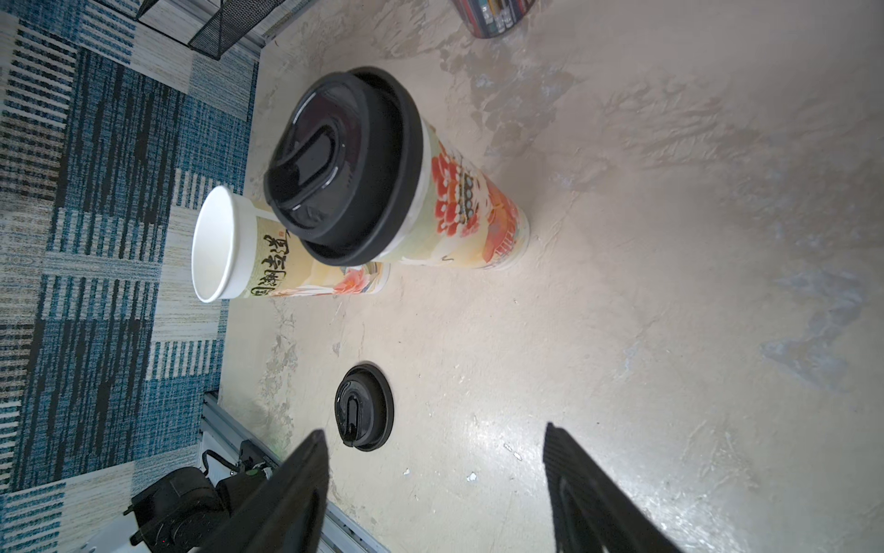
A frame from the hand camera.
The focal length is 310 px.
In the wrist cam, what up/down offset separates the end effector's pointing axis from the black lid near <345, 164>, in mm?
68 millimeters up

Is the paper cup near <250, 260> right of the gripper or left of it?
left

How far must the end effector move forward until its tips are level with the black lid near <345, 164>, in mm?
72 millimeters

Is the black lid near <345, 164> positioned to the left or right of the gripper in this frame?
left

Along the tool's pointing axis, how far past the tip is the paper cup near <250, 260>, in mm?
157 millimeters

